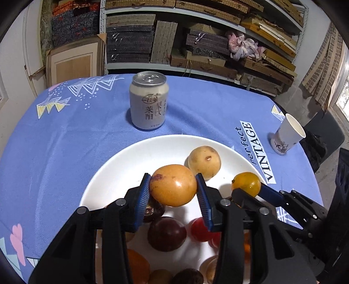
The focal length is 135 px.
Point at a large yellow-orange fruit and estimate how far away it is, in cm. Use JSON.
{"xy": [173, 185], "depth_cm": 10.0}
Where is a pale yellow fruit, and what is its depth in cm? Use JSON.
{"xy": [204, 162], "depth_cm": 16.5}
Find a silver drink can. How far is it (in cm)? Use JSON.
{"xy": [149, 101], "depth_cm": 19.1}
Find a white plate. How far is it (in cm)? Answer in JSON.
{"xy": [122, 166], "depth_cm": 16.1}
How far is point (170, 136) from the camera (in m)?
0.190
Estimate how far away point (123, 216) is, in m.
0.067
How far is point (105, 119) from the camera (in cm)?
24.1
